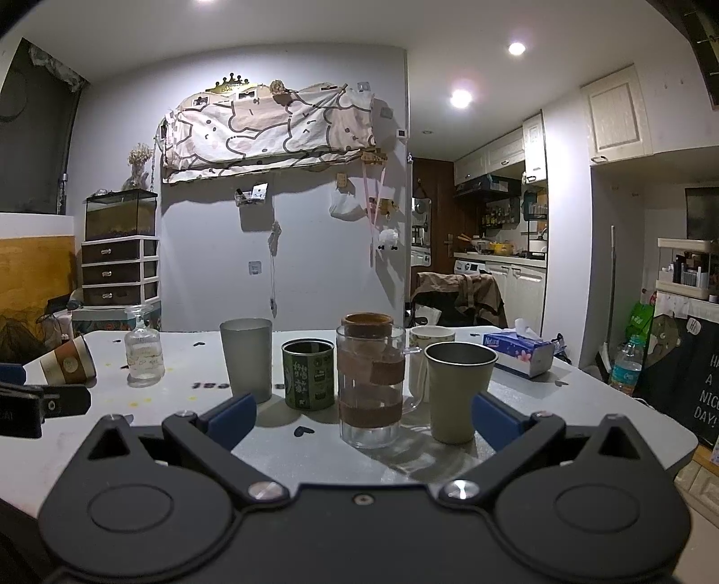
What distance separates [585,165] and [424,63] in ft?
3.439

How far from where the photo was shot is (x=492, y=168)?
2637mm

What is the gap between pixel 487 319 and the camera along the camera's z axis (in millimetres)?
1495

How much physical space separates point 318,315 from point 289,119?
879mm

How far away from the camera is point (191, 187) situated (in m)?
1.259

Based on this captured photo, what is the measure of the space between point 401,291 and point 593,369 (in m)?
1.244

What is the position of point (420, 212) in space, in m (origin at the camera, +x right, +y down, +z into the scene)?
(0.574, -1.076, 3.465)

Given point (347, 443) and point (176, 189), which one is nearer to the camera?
point (347, 443)

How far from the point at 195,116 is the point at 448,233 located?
9.507 feet

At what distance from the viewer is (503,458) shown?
66mm

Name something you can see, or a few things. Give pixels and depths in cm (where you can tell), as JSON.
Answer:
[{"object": "white ceramic mug", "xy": [430, 353]}, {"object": "blue tissue box", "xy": [521, 353], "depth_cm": 53.8}]

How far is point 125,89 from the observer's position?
107.7 centimetres

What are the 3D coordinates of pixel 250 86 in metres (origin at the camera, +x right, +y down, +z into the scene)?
(-0.528, -1.025, 1.195)

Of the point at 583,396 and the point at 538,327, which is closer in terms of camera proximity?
the point at 583,396

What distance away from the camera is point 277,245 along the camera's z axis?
4.506ft

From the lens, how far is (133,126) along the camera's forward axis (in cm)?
113.7

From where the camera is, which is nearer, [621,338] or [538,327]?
[621,338]

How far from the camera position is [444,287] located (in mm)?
1456
